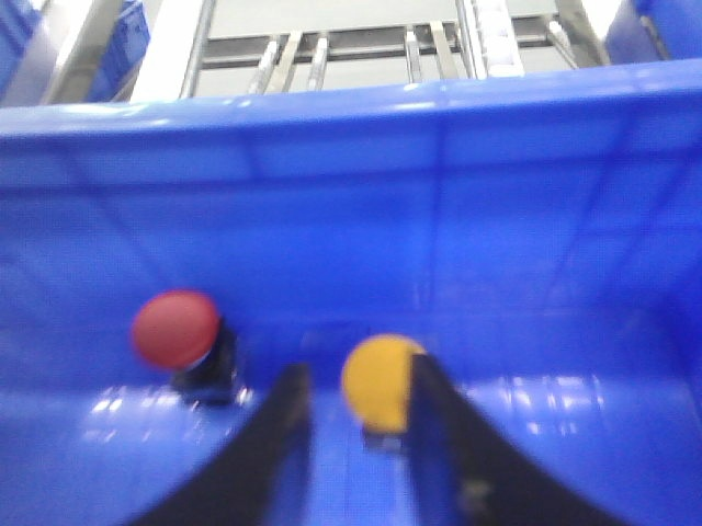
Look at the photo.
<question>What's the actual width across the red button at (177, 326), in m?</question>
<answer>From the image, the width of the red button at (177, 326) is estimated at 0.035 meters.</answer>
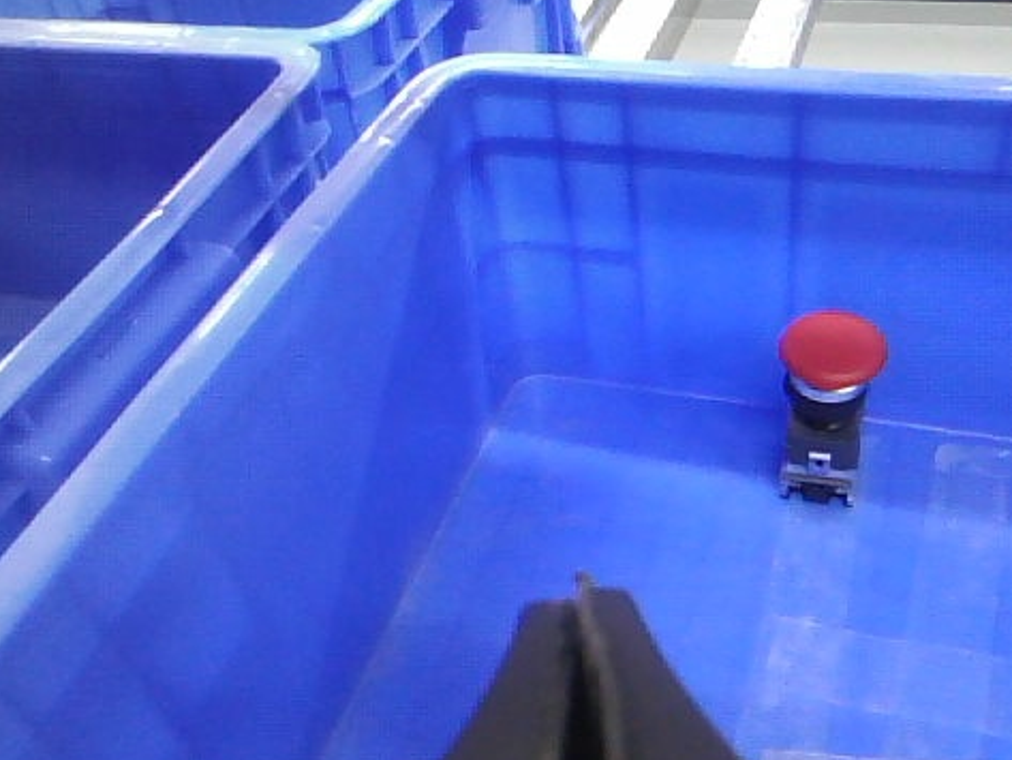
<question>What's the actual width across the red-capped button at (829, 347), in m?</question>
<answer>From the image, the width of the red-capped button at (829, 347) is estimated at 0.036 meters.</answer>
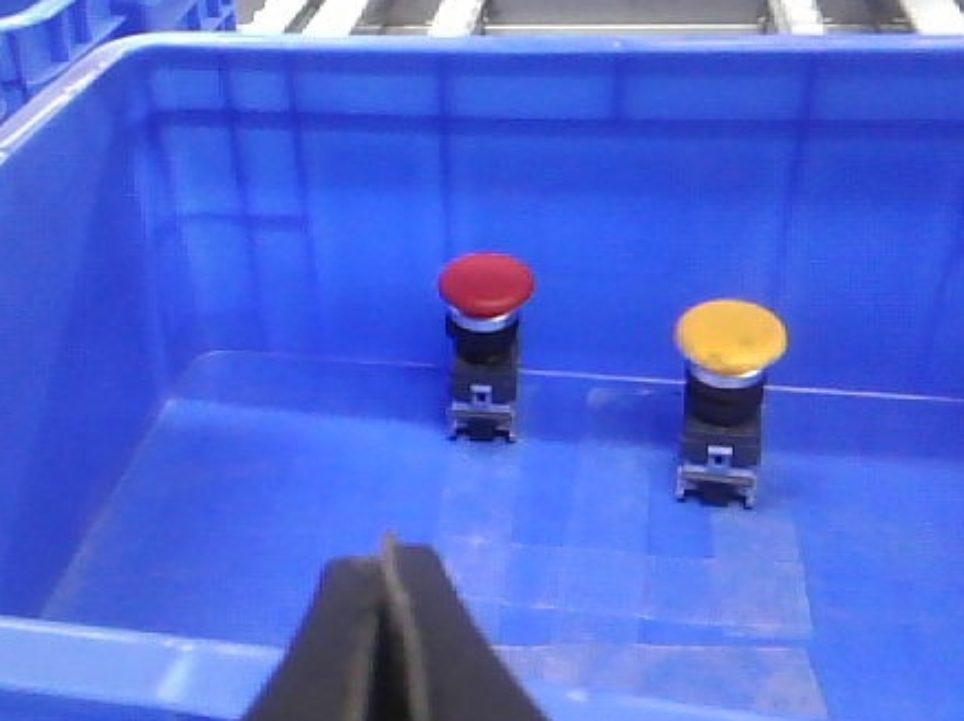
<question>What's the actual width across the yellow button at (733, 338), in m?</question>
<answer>From the image, the width of the yellow button at (733, 338) is estimated at 0.036 meters.</answer>
